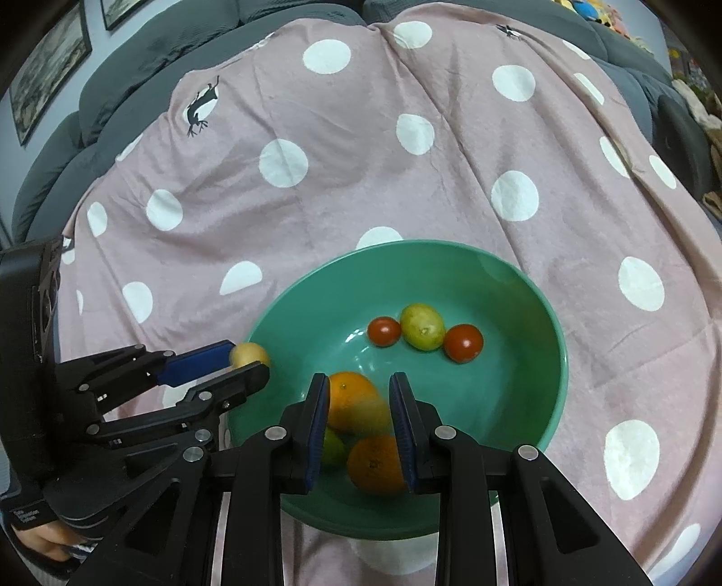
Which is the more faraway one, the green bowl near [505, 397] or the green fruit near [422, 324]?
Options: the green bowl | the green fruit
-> the green fruit
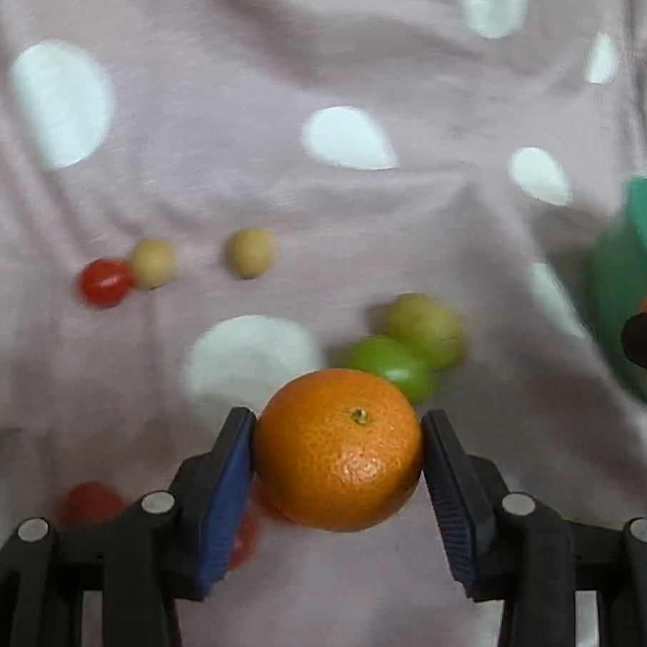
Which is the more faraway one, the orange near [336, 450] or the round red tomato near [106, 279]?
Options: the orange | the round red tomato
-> the round red tomato
